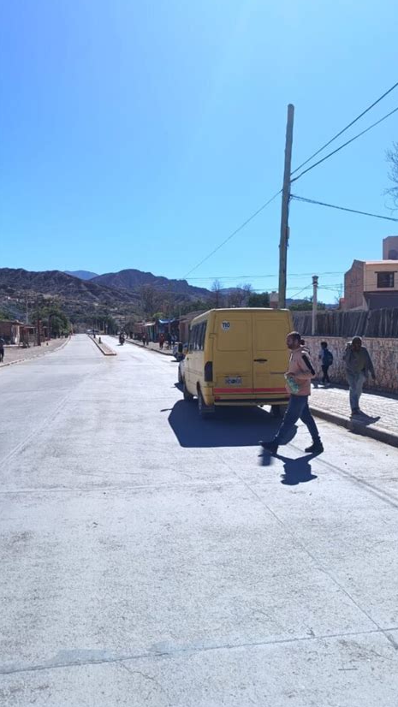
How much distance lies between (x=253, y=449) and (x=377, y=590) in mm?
4843

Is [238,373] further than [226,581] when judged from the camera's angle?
Yes

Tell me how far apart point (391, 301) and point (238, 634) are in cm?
3732

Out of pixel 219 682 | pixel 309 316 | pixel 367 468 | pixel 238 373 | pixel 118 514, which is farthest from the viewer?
pixel 309 316

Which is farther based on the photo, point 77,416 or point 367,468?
point 77,416

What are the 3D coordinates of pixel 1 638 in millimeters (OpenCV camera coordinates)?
(-1124, 1618, 3418)

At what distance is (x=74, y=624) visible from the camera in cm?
357

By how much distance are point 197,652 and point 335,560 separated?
1.61 meters

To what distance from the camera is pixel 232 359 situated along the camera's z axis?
36.2ft

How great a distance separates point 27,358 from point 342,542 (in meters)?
38.5

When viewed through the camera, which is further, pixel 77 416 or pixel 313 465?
pixel 77 416

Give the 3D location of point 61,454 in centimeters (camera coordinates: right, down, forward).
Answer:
(-194, 143, 844)

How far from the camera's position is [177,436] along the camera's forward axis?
1001 cm

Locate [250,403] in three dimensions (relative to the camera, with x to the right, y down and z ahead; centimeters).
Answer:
(95, 93, 1111)

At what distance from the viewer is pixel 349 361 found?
11022 millimetres

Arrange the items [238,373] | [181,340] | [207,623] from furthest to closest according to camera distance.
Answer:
[181,340] → [238,373] → [207,623]

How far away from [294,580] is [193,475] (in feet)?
10.4

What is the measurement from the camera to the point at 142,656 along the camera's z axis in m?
3.21

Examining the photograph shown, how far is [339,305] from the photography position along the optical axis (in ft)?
199

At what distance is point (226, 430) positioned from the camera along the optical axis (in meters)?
10.6

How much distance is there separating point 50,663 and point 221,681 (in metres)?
0.91

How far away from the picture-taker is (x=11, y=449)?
888 cm

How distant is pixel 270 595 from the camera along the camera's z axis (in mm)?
3920
